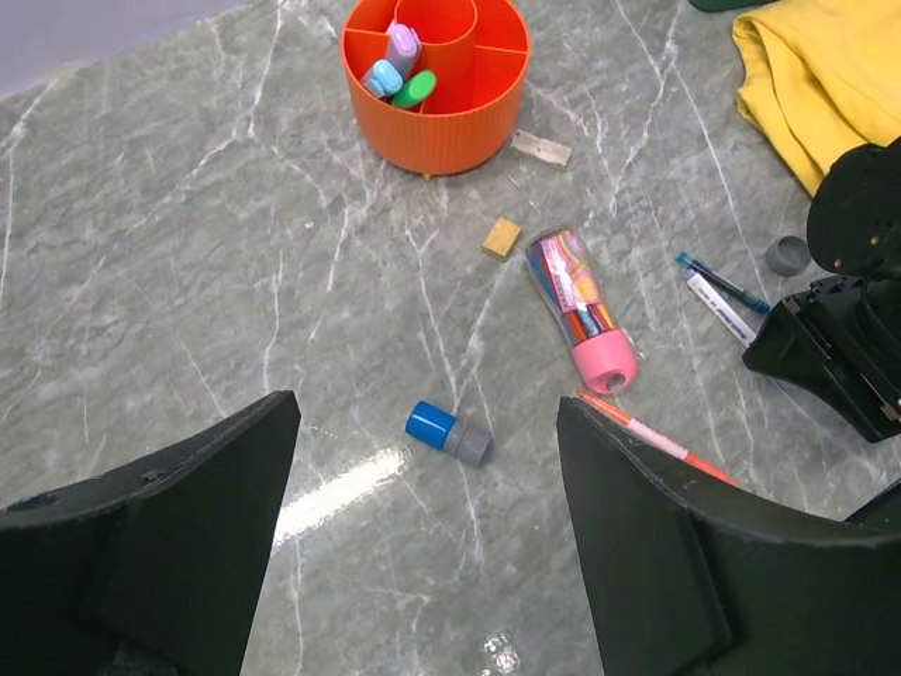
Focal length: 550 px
The width of the blue cap at pixel (430,423) is 0.030 m.
The range from the camera to the blue cap at pixel (430,423) is 0.402 m.
Between the blue cap at pixel (430,423) and the yellow eraser at pixel (499,242), the distance is 0.167 m.
